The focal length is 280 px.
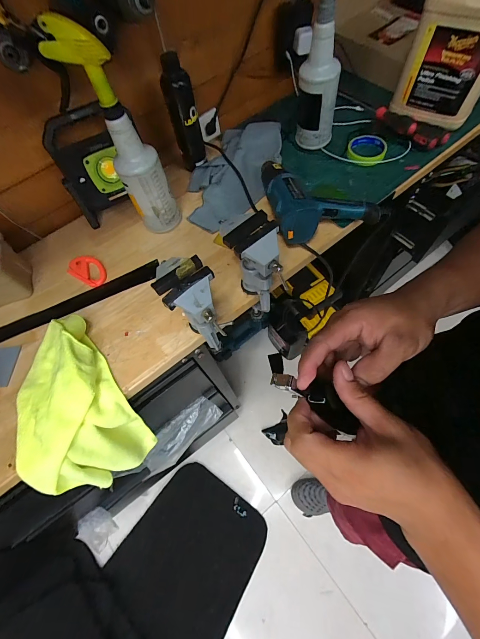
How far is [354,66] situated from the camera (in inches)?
29.31

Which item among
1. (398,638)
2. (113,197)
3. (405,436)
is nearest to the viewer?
(405,436)

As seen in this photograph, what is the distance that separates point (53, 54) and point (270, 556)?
4.608 ft

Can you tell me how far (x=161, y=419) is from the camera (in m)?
0.72

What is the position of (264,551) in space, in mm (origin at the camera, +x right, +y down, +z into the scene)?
(89, 834, 1019)

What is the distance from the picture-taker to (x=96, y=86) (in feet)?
1.38

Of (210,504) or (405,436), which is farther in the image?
(210,504)

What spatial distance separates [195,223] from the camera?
639 mm

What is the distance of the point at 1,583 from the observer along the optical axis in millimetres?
894

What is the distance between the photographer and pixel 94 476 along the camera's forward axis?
520 millimetres

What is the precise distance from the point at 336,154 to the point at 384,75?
28.7 centimetres

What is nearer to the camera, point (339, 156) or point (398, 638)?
point (339, 156)

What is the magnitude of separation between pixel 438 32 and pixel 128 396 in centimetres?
89.7

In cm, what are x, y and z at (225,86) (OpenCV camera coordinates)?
(-4.0, -61.9, 75.3)

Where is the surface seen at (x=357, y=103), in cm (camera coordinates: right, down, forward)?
(30.2, -55.6, 73.0)

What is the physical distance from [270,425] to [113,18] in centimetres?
126.1

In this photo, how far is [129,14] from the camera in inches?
19.53

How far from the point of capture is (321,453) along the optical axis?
0.632 feet

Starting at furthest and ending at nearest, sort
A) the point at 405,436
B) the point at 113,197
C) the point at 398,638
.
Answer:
the point at 398,638 → the point at 113,197 → the point at 405,436

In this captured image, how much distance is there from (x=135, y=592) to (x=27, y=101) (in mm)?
1421

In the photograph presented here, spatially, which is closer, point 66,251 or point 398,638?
point 66,251

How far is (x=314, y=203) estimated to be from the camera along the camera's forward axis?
1.790 ft

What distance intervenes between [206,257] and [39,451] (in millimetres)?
444
